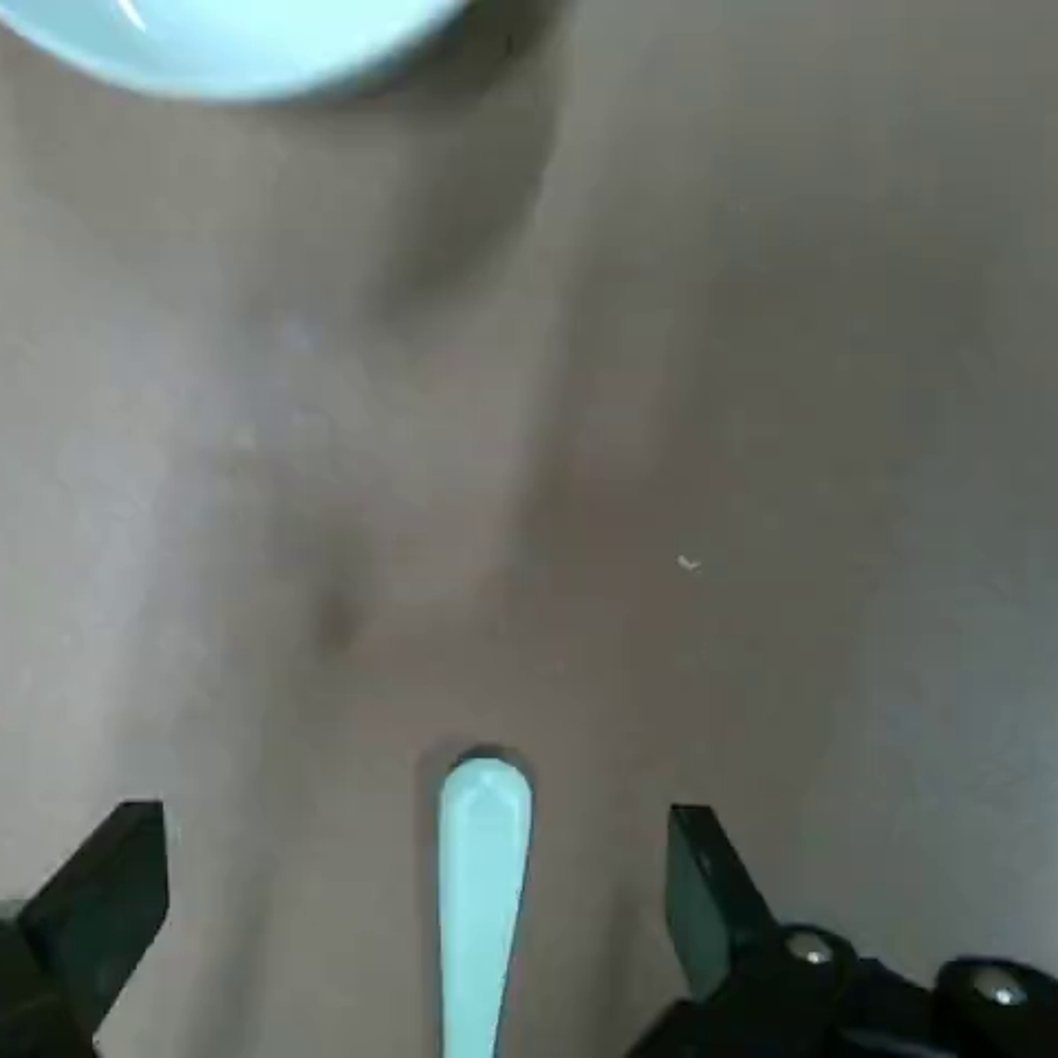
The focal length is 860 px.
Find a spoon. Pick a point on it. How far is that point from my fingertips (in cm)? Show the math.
Where the fingertips would meet: pixel (421, 818), depth ≈ 15.6 cm
Spoon: pixel (481, 904), depth ≈ 20.8 cm
Ahead = object depth - fingertip depth = 20.8 - 15.6 = 5.2 cm
Right of the fingertips ≈ 1.2 cm
Down from the fingertips ≈ 3.8 cm
Distance = √(ahead² + right² + down²) = √(5.2² + 1.2² + 3.8²) = 6.6 cm
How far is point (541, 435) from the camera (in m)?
0.192
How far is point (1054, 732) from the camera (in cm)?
20.4
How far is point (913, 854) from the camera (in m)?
0.210
